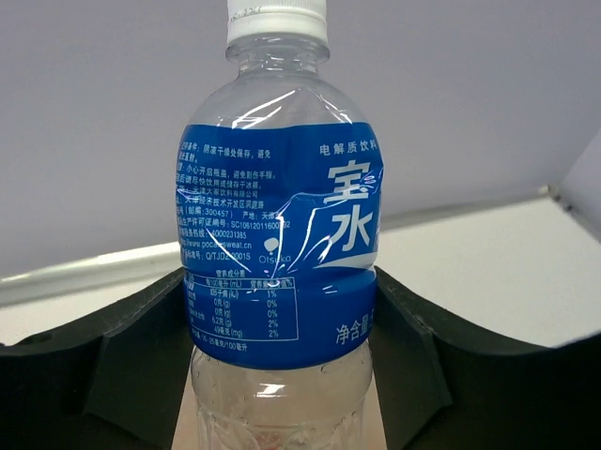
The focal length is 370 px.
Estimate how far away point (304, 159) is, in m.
0.104
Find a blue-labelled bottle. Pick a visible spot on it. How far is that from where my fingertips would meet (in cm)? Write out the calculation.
Where the fingertips would meet: at (283, 272), depth ≈ 14.9 cm
Blue-labelled bottle: at (280, 172), depth ≈ 10.4 cm
Ahead = object depth - fingertip depth = 10.4 - 14.9 = -4.5 cm
Right of the fingertips ≈ 0.1 cm
Down from the fingertips ≈ -3.3 cm
Distance = sqrt(ahead^2 + right^2 + down^2) = sqrt((-4.5)^2 + 0.1^2 + (-3.3)^2) = 5.6 cm
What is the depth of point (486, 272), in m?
0.552
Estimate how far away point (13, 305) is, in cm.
47.7
